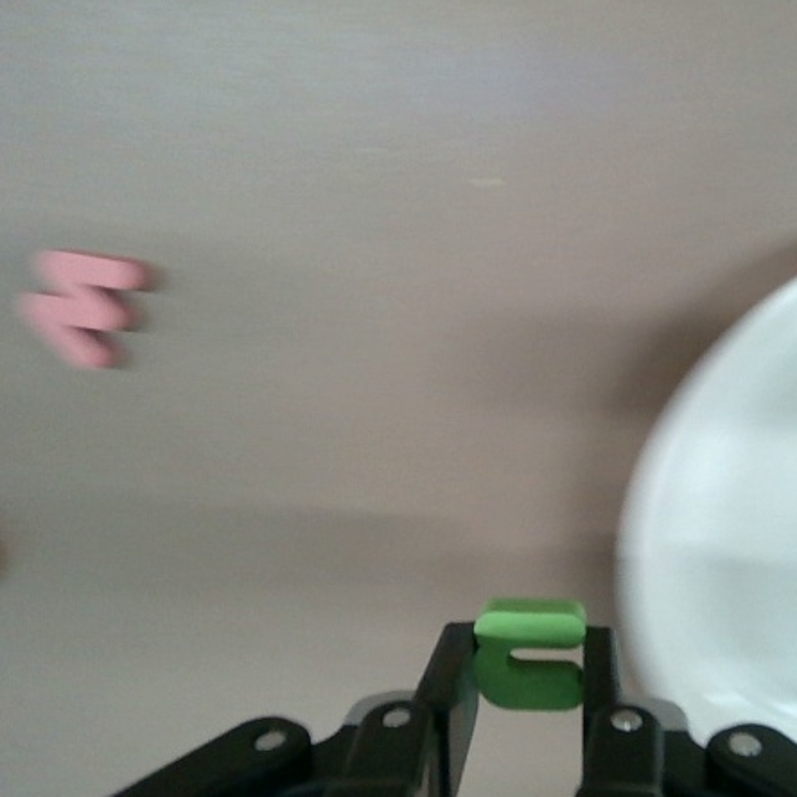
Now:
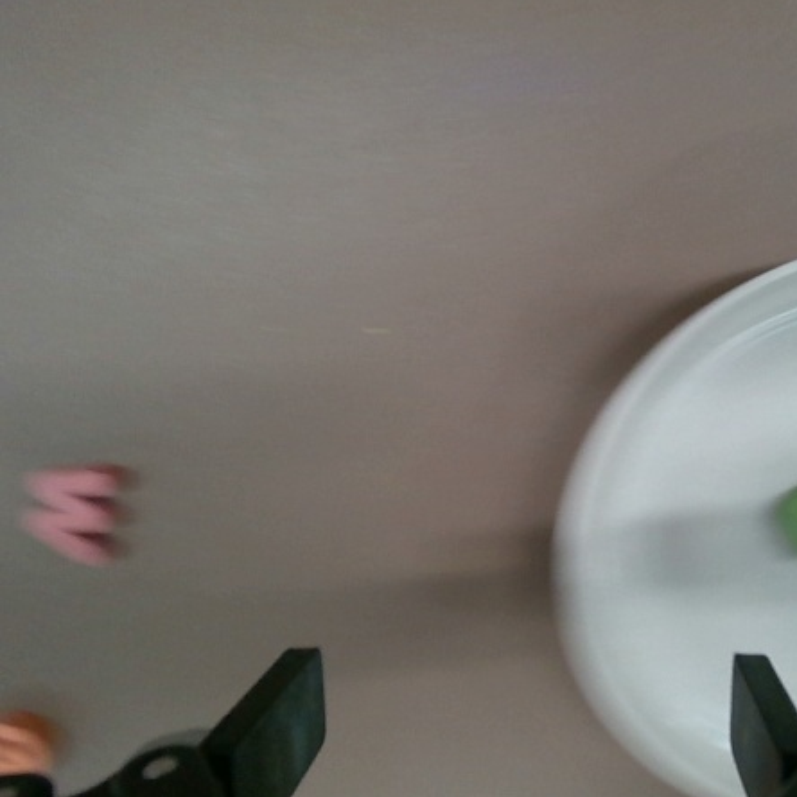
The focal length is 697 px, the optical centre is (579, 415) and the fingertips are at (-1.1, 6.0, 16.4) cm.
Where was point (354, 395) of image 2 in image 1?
[440, 247]
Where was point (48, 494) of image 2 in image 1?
[57, 275]
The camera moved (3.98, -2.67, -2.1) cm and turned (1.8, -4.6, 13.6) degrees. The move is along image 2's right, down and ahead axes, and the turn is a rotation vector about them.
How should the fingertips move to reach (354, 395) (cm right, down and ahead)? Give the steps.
Same point in image 1: (440, 247)
Lens distortion: small
Corrected for the turn = (440, 247) rotated by (-1.8, 4.6, -13.6) degrees = (465, 302)
Disparity in x = 465 - 354 = 111 px
Pixels from centre = 465 - 579 = -114 px
Depth = (focal length * move right - pixels from centre * move ahead) / disparity = (697 * 3.98 - (-114) * (-2.1)) / 111 = (2774.06 - 239.4) / 111 = 2534.66 / 111 = 22.8 cm
Right of the camera = (x - centre x) * depth / focal length = (354 - 579) * 22.8 / 697 = -7.4 cm
Down from the camera = (y - centre y) * depth / focal length = (395 - 415) * 22.8 / 697 = -0.7 cm
Offset = (right, down, depth) - fingertips = (-7.4, -0.7, 22.8) - (-1.1, 6.0, 16.4) = (-6.3, -6.7, 6.4) cm
Would the fingertips close on that exact spot? no
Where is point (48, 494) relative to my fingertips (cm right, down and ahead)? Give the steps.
Same point in image 1: (57, 275)
Lens distortion: small
Corrected for the turn = (57, 275) rotated by (-1.8, 4.6, -13.6) degrees = (126, 417)
Disparity in x = 126 - 48 = 78 px
Pixels from centre = 126 - 579 = -453 px
Depth = (focal length * move right - pixels from centre * move ahead) / disparity = (697 * 3.98 - (-453) * (-2.1)) / 78 = (2774.06 - 951.3) / 78 = 1822.76 / 78 = 23.4 cm
Right of the camera ≈ -18.1 cm
Down from the camera ≈ 2.7 cm
Offset = (right, down, depth) - fingertips = (-18.1, 2.7, 23.4) - (-1.1, 6.0, 16.4) = (-17.0, -3.3, 7.0) cm
Would the fingertips close on that exact spot? no
